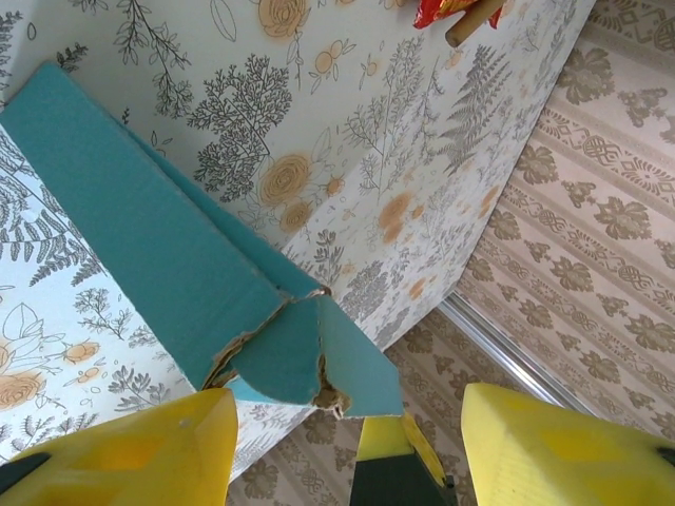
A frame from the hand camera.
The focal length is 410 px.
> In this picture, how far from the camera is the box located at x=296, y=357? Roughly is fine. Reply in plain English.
Seen from the camera, the box located at x=296, y=357 lies at a depth of 10 cm.
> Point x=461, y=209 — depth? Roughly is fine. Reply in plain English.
Along the camera's viewing axis, point x=461, y=209 is 57 cm out.
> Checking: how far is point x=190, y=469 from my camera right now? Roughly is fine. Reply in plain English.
Point x=190, y=469 appears at a camera distance of 7 cm.
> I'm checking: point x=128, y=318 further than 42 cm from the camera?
No.
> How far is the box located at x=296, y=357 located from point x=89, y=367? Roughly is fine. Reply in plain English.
The distance of the box located at x=296, y=357 from point x=89, y=367 is about 23 cm.
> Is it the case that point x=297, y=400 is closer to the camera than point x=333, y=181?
Yes.
